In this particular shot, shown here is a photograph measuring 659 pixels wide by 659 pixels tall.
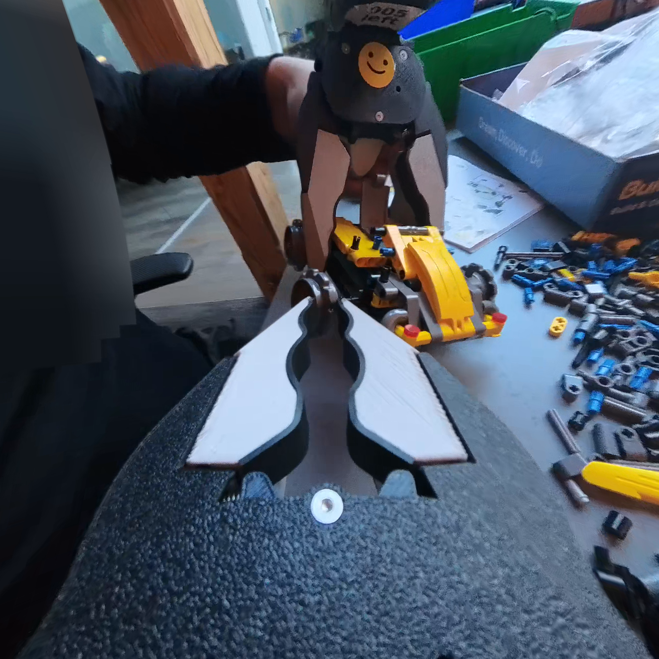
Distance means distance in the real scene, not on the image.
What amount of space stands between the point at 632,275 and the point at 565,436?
0.459 ft

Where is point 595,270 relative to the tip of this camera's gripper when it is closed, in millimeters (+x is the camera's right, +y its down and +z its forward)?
(199, -30, 54)

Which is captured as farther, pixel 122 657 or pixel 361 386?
pixel 361 386

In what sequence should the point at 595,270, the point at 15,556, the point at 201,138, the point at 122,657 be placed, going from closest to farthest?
the point at 122,657, the point at 15,556, the point at 595,270, the point at 201,138

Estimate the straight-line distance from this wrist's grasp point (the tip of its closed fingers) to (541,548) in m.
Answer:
0.122

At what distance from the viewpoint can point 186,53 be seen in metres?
0.692

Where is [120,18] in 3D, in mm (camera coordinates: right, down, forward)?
(-497, -742, 659)

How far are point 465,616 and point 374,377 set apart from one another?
0.054 metres

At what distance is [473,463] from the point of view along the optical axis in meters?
0.063

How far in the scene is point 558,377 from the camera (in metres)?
0.171

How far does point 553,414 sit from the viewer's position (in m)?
0.154

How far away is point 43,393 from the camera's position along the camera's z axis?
7.19 inches

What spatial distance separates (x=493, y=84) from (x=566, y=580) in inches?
21.90

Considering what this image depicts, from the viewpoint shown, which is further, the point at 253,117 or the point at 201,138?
the point at 201,138

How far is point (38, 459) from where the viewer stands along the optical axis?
0.172m

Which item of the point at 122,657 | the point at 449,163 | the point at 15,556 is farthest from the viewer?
the point at 449,163

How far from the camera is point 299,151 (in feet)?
0.582

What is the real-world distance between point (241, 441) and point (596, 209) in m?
0.302

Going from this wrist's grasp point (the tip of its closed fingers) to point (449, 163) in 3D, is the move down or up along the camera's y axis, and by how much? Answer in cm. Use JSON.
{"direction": "up", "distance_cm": 20.4}

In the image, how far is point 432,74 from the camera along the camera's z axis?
446mm

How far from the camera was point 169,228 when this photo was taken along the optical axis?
2412mm

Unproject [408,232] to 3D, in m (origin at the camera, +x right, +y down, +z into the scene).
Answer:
(0.050, -0.061, 0.175)

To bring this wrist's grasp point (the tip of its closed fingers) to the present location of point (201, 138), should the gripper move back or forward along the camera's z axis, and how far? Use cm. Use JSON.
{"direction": "forward", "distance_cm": 14.8}

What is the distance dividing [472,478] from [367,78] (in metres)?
0.228

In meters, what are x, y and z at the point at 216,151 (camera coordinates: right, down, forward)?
(-0.128, -0.201, 0.312)

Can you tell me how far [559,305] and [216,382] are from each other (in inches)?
9.37
